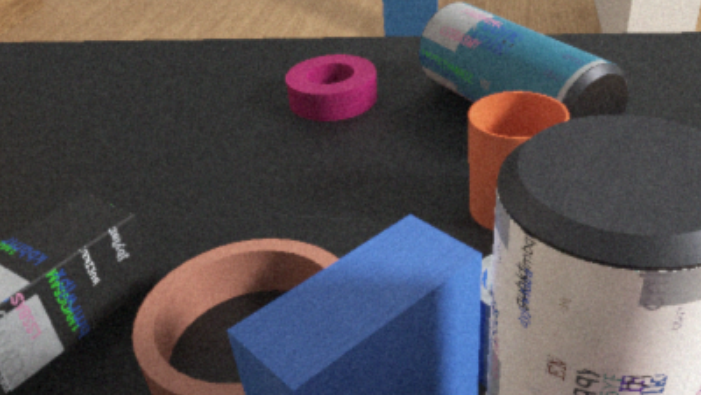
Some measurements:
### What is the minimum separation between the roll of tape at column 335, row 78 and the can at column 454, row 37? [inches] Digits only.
1.2

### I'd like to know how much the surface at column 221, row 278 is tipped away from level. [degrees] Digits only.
90

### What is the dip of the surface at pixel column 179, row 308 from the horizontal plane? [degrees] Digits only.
90

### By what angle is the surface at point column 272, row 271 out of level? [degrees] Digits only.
90

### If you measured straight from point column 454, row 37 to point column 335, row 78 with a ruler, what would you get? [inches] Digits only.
3.7

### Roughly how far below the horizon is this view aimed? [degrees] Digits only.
35

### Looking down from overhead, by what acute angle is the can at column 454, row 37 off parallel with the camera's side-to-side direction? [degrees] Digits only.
59

